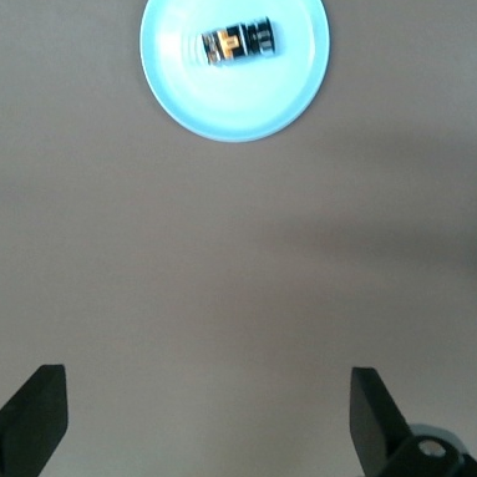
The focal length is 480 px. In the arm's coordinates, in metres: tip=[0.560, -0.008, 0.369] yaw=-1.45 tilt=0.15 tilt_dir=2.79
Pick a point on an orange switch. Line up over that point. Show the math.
Orange switch: at (238, 41)
Where the gripper would land: (252, 193)
Error right in the picture ≈ -0.009 m
Error up in the picture ≈ 0.153 m
Picture right, in the arm's axes = (cos(yaw), sin(yaw)) = (cos(-1.45), sin(-1.45)) = (0.121, -0.993)
Picture up, in the arm's axes = (-sin(yaw), cos(yaw)) = (0.993, 0.121)
Move = error right · picture right + error up · picture up = -0.009 · (0.121, -0.993) + 0.153 · (0.993, 0.121) = (0.151, 0.027) m
Goal = tip + move = (0.560, -0.008) + (0.151, 0.027) = (0.711, 0.019) m
Distance to move = √(0.151² + 0.027²) = 0.153 m
Lined up to begin with (within 0.02 m)? 0.153 ≥ 0.02, so no
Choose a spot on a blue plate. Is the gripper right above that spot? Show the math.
Blue plate: at (298, 94)
Where the gripper would land: (252, 193)
Error right in the picture ≈ 0.049 m
Error up in the picture ≈ 0.104 m
Picture right, in the arm's axes = (cos(yaw), sin(yaw)) = (cos(-1.45), sin(-1.45)) = (0.121, -0.993)
Picture up, in the arm's axes = (-sin(yaw), cos(yaw)) = (0.993, 0.121)
Move = error right · picture right + error up · picture up = 0.049 · (0.121, -0.993) + 0.104 · (0.993, 0.121) = (0.109, -0.036) m
Goal = tip + move = (0.560, -0.008) + (0.109, -0.036) = (0.669, -0.044) m
Distance to move = √(0.109² + (-0.036)²) = 0.115 m
Lined up (within 0.02 m)? 0.115 ≥ 0.02, so no
